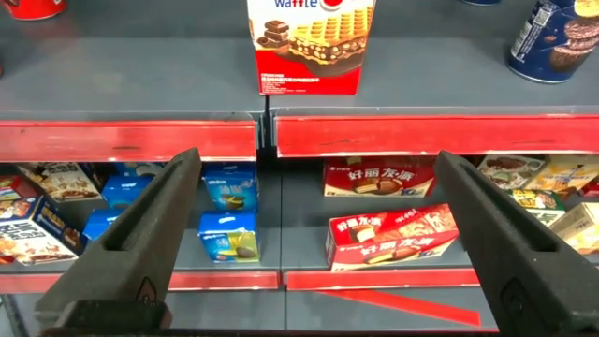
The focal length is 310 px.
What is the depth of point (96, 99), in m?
0.291
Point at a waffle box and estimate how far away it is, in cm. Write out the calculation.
Location: (309, 33)
Opposite edges: (255, 47), (365, 47)
Span in the image = 365 - 255 = 110 px
True span: about 8.6 cm
Distance from the camera = focal length * true span / span in the image = 310 * 8.6 / 110 = 24.2 cm
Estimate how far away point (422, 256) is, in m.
0.534
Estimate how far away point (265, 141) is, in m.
0.283
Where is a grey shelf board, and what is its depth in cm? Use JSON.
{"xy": [319, 312], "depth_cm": 77.7}
